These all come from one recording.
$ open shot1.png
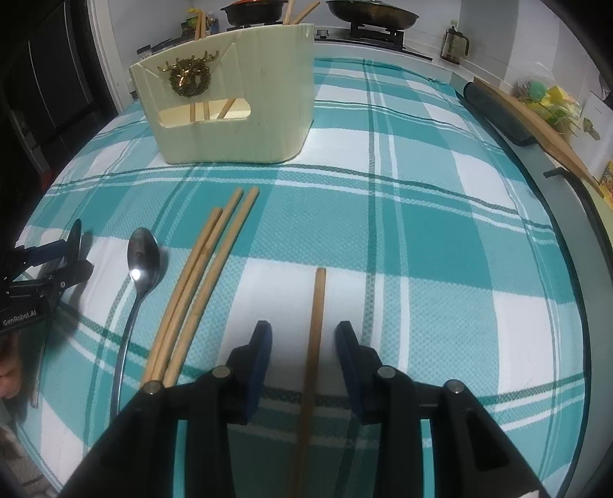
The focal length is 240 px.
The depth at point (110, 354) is 11.2 cm.
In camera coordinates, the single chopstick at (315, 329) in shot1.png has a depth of 12.5 cm.
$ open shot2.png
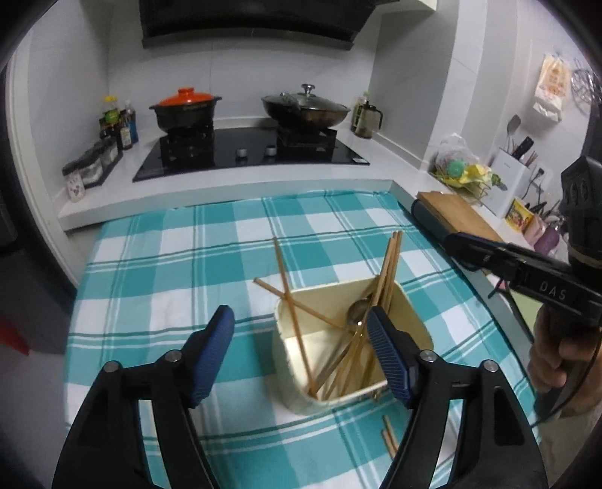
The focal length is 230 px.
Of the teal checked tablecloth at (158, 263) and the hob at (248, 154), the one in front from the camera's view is the teal checked tablecloth.
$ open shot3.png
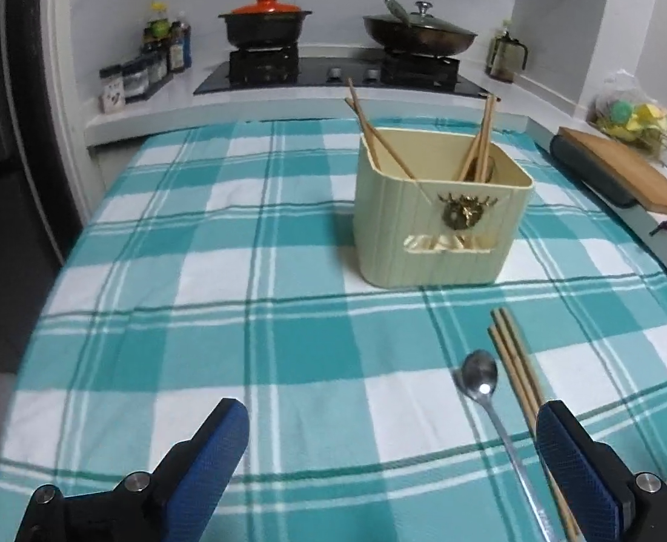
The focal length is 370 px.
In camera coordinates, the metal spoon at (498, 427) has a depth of 25.7 cm.
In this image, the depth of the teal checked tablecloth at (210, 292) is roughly 36.6 cm.
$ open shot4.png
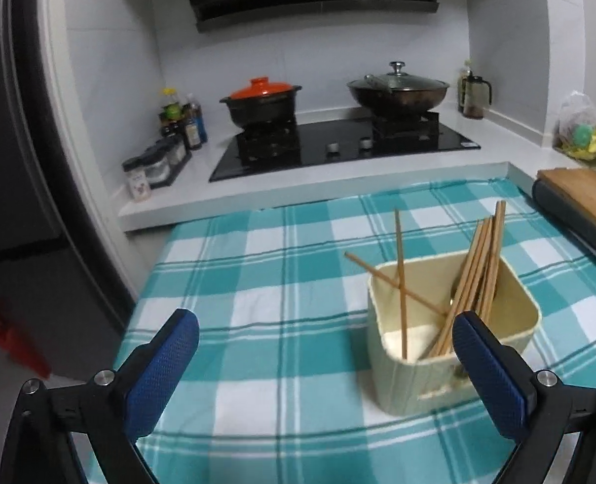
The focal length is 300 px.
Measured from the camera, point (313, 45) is 96.1 cm away.
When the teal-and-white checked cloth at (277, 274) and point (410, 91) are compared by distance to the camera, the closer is the teal-and-white checked cloth at (277, 274).
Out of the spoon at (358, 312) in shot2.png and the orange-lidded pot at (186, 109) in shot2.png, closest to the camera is the spoon.
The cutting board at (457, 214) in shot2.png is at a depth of 53.6 cm.
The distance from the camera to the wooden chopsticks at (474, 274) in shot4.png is 30.1 cm.
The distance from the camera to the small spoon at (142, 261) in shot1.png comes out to 13.0 cm.
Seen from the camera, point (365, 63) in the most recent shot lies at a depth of 100.0 cm.
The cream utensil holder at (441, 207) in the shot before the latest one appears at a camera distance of 31.3 cm.
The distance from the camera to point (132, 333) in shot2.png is 28.7 cm.
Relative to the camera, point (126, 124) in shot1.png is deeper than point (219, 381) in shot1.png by 24.4 cm.
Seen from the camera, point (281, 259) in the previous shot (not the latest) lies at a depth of 40.5 cm.
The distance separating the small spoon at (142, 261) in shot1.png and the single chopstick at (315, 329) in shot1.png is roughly 11.9 cm.
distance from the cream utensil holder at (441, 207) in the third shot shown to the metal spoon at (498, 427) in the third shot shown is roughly 19.1 cm
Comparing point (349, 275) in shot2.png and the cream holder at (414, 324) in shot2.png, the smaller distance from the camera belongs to the cream holder at (414, 324) in shot2.png.
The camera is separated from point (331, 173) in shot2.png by 63.7 cm.
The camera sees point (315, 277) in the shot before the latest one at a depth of 38.6 cm.
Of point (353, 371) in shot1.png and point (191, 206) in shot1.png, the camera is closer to point (353, 371) in shot1.png.
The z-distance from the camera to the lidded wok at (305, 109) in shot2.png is 61.4 cm.
